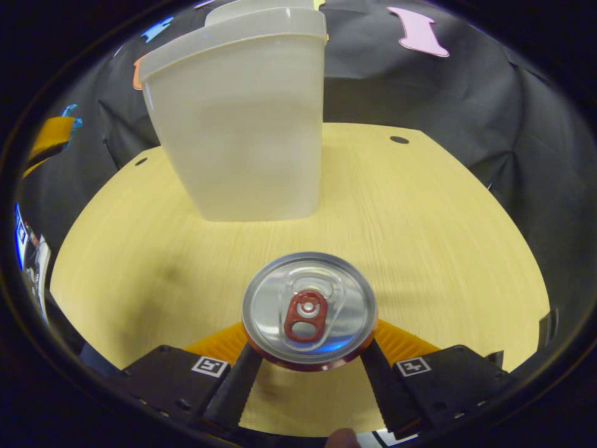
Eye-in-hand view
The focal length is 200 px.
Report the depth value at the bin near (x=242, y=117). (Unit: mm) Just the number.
151
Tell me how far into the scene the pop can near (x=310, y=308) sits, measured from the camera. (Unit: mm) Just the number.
93
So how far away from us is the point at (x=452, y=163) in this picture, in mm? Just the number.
342
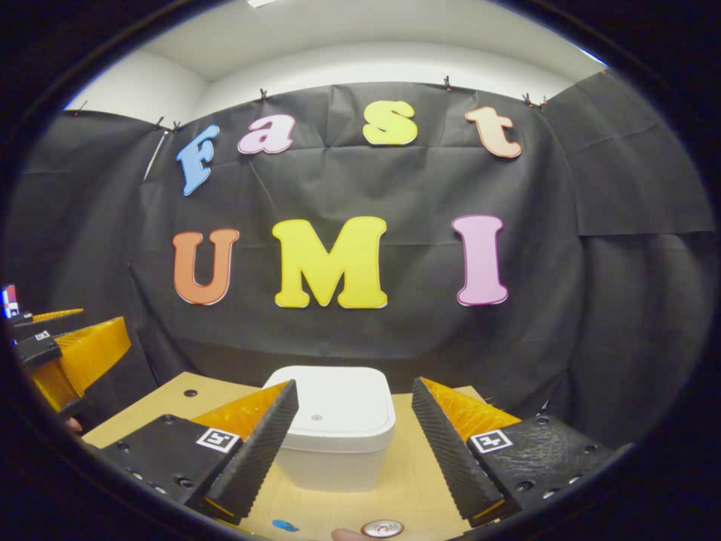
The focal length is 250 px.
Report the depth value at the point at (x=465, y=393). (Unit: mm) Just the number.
632
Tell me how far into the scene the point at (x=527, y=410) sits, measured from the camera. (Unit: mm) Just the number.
605
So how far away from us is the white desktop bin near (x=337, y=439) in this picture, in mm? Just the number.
215
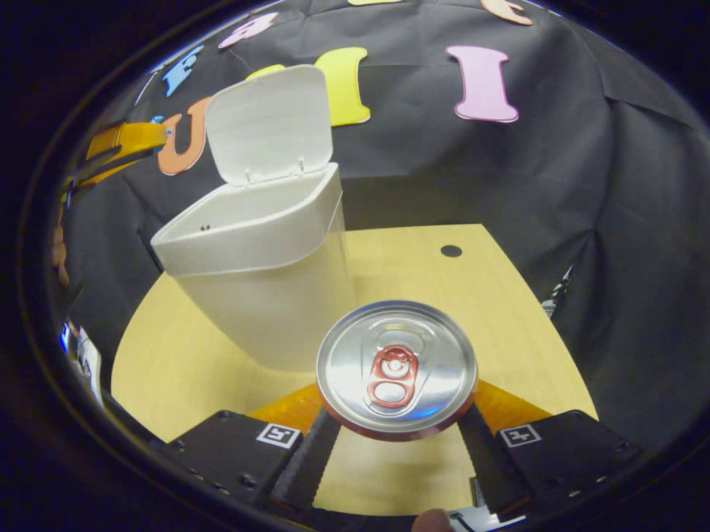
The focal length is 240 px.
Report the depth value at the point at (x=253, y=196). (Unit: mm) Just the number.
316
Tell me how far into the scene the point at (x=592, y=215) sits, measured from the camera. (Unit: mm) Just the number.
412
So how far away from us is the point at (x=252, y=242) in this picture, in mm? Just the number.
181
